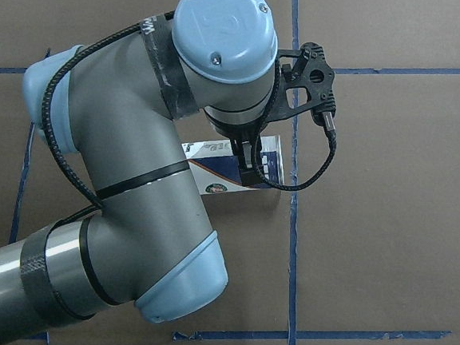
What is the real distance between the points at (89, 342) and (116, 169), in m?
0.447
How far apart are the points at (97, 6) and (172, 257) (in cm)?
65.4
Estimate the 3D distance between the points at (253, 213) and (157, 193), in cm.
40.8
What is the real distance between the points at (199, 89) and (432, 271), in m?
0.495
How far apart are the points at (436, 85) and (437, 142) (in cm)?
9.9
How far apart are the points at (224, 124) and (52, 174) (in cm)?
40.8
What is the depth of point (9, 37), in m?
0.916
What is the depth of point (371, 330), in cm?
76.0
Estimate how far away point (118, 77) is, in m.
0.414
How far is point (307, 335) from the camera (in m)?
0.758
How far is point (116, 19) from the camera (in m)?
0.931
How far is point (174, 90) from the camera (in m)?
0.427
